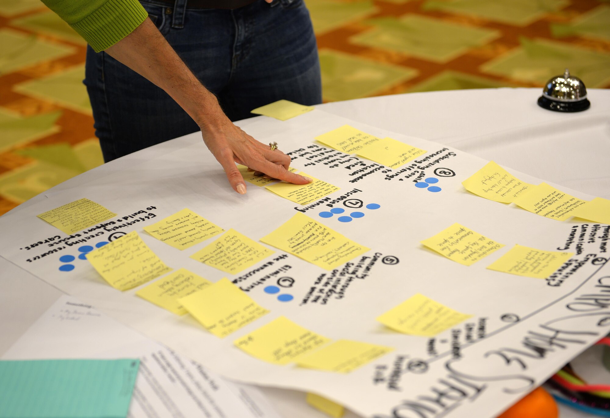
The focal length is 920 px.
> nearer the camera? the spot at pixel <515, 310> or the spot at pixel <543, 132>
The spot at pixel <515, 310> is closer.
> How far do you reckon the spot at pixel <515, 310> is from the bell base at <563, 105>?
It's about 1.8 feet.
> Is the spot at pixel <427, 294> nearer the camera than the bell base, or is it the reverse?
Should be the spot at pixel <427, 294>.
> distance camera the spot at pixel <556, 197>
The camera is 4.2 feet from the spot at pixel <556, 197>.
> How far is the spot at pixel <543, 132> located from the silver service bell at <564, 94>?
Around 0.3 feet, point to point.
> What's the 3D distance the spot at pixel <427, 294> to the spot at pixel <556, 197>?
They're about 0.9 feet apart.
> Please tell me the depth of the silver service bell as seen from the camera.
5.0 feet from the camera.
